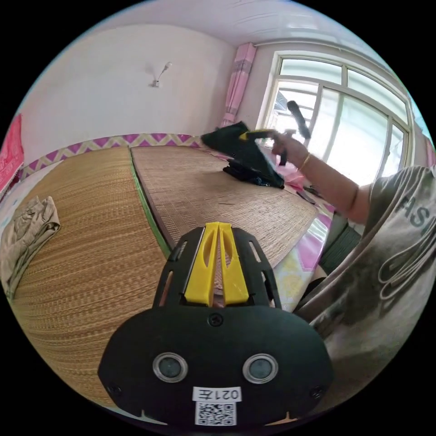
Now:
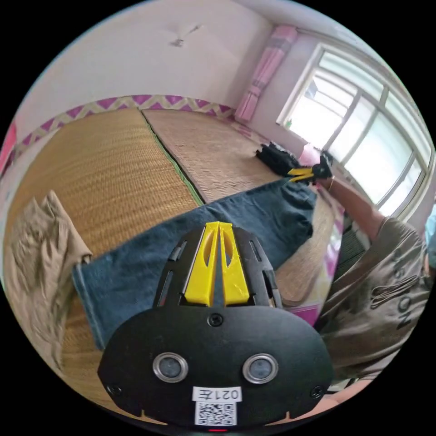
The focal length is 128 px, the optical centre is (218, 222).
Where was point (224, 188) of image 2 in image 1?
[177, 194]
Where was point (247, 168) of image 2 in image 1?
[211, 180]
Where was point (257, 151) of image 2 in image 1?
[226, 167]
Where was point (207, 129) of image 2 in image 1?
[183, 157]
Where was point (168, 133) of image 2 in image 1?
[145, 162]
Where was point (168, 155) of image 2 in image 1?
[137, 176]
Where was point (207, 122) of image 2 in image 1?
[186, 152]
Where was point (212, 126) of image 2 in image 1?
[190, 154]
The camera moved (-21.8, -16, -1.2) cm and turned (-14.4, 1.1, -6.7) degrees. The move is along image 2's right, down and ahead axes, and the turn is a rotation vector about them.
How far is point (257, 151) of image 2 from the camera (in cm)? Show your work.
Match in image 1: (226, 167)
Lens distortion: too large to triangulate
Depth ≈ 100.2 cm
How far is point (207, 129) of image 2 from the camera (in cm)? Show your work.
Match in image 1: (183, 157)
Lens distortion: too large to triangulate
Depth ≈ 115.4 cm
